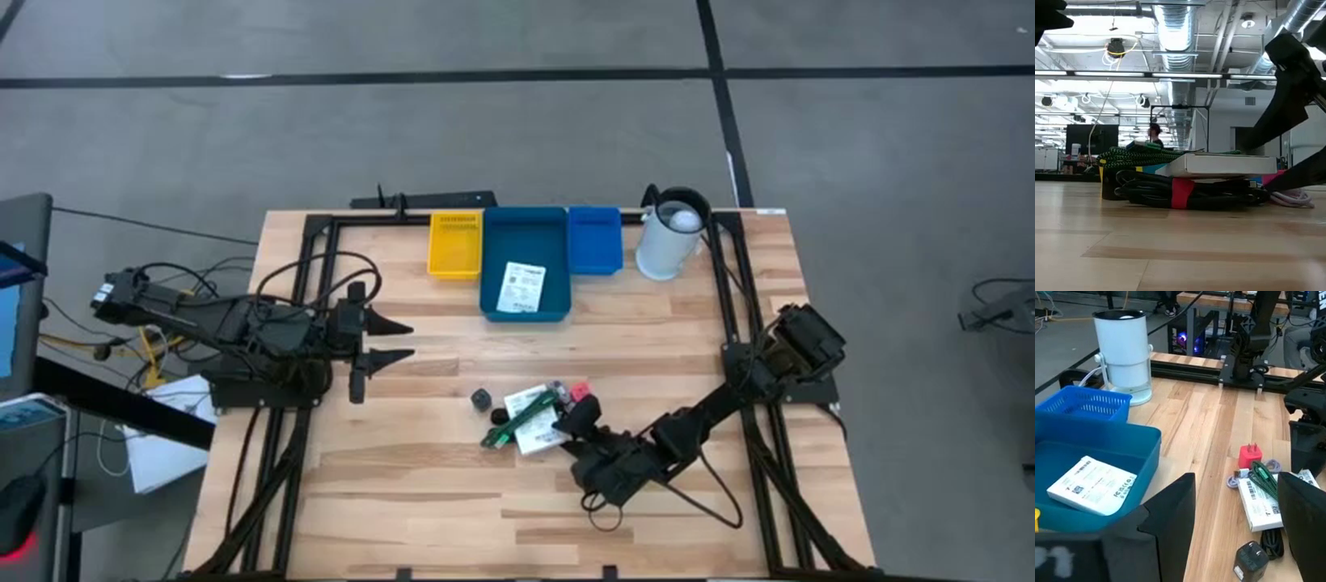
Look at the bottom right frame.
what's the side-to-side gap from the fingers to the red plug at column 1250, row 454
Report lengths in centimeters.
right: 5 centimeters
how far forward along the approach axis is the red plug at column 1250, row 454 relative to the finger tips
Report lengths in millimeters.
approximately 319 millimeters
